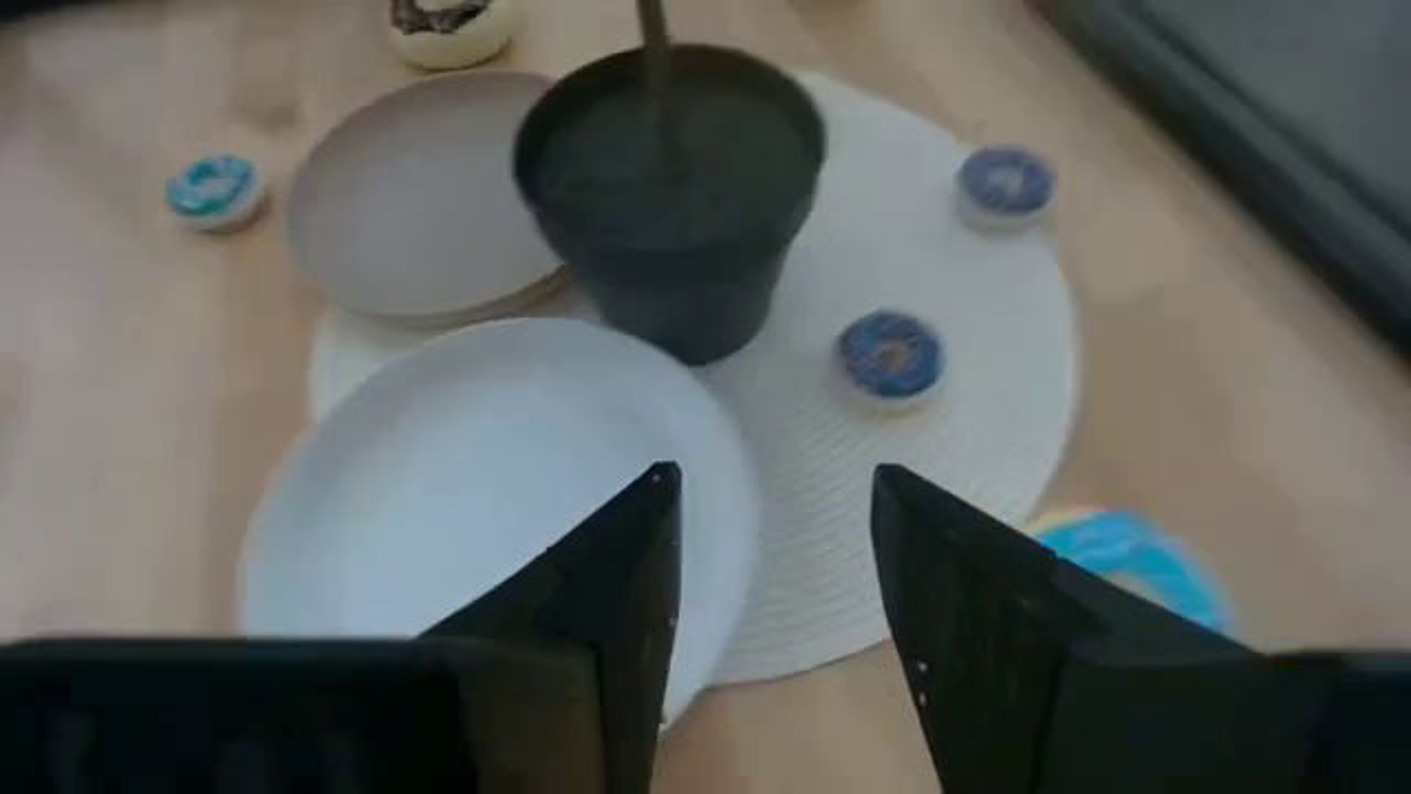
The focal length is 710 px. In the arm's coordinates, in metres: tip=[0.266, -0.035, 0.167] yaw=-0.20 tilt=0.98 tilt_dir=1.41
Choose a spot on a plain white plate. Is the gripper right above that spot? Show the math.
Plain white plate: pixel (492, 437)
Going straight down, the gripper lands at: (760, 732)
Offset right in the picture ≈ -0.114 m
Offset up in the picture ≈ 0.120 m
Picture right, in the arm's axes = (cos(yaw), sin(yaw)) = (cos(-0.20), sin(-0.20)) = (0.980, -0.199)
Picture up, in the arm's axes = (-sin(yaw), cos(yaw)) = (0.199, 0.980)
Move = offset right · picture right + offset up · picture up = -0.114 · (0.980, -0.199) + 0.120 · (0.199, 0.980) = (-0.088, 0.140) m
New position = tip + move = (0.266, -0.035) + (-0.088, 0.140) = (0.178, 0.105) m
Distance to move = √((-0.088)² + 0.140²) = 0.165 m
Lined up (within 0.02 m)? 0.165 ≥ 0.02, so no
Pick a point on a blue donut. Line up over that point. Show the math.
Blue donut: pixel (1006, 177)
Going straight down, the gripper lands at: (760, 732)
Offset right in the picture ≈ 0.139 m
Offset up in the picture ≈ 0.259 m
Picture right, in the arm's axes = (cos(yaw), sin(yaw)) = (cos(-0.20), sin(-0.20)) = (0.980, -0.199)
Picture up, in the arm's axes = (-sin(yaw), cos(yaw)) = (0.199, 0.980)
Move = offset right · picture right + offset up · picture up = 0.139 · (0.980, -0.199) + 0.259 · (0.199, 0.980) = (0.188, 0.226) m
New position = tip + move = (0.266, -0.035) + (0.188, 0.226) = (0.454, 0.191) m
Distance to move = √(0.188² + 0.226²) = 0.294 m
Already lined up (within 0.02 m)? 0.294 ≥ 0.02, so no
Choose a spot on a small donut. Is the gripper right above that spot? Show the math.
Small donut: pixel (889, 356)
Going straight down, the gripper lands at: (760, 732)
Offset right in the picture ≈ 0.063 m
Offset up in the picture ≈ 0.148 m
Picture right, in the arm's axes = (cos(yaw), sin(yaw)) = (cos(-0.20), sin(-0.20)) = (0.980, -0.199)
Picture up, in the arm's axes = (-sin(yaw), cos(yaw)) = (0.199, 0.980)
Move = offset right · picture right + offset up · picture up = 0.063 · (0.980, -0.199) + 0.148 · (0.199, 0.980) = (0.091, 0.133) m
New position = tip + move = (0.266, -0.035) + (0.091, 0.133) = (0.357, 0.098) m
Distance to move = √(0.091² + 0.133²) = 0.161 m
Lined up (within 0.02 m)? 0.161 ≥ 0.02, so no
